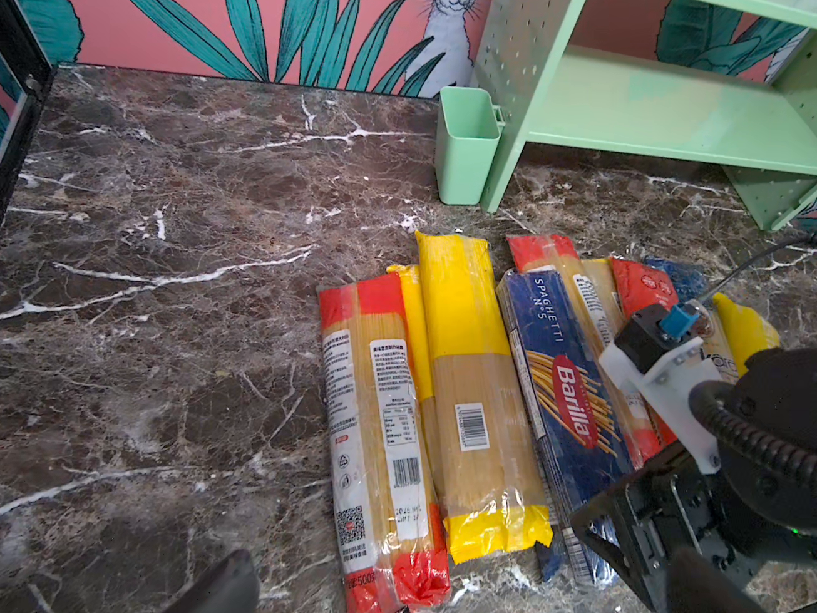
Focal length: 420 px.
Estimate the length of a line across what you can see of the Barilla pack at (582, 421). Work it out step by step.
Actual size ≈ 7.7 cm
Endpoints: (534, 434), (614, 414)
Size in pixels = √((614 − 534)² + (434 − 414)²) = 82 px
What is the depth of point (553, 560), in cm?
35.4
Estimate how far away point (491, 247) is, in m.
0.54
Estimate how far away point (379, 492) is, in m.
0.33
